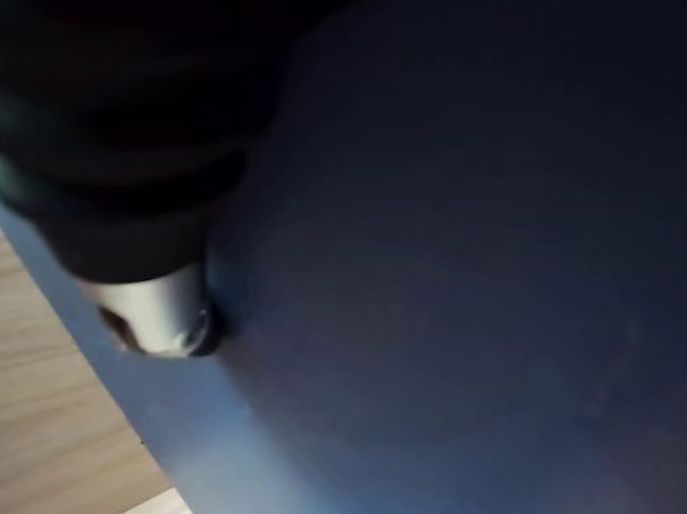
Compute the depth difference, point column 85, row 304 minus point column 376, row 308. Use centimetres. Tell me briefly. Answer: With point column 376, row 308 set to zero depth, point column 85, row 304 sits at 5.5 cm.
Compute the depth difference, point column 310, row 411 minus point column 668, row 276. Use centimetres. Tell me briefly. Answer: With point column 668, row 276 set to zero depth, point column 310, row 411 sits at 3.9 cm.
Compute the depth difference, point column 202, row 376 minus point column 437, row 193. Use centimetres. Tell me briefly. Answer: With point column 437, row 193 set to zero depth, point column 202, row 376 sits at 4.6 cm.
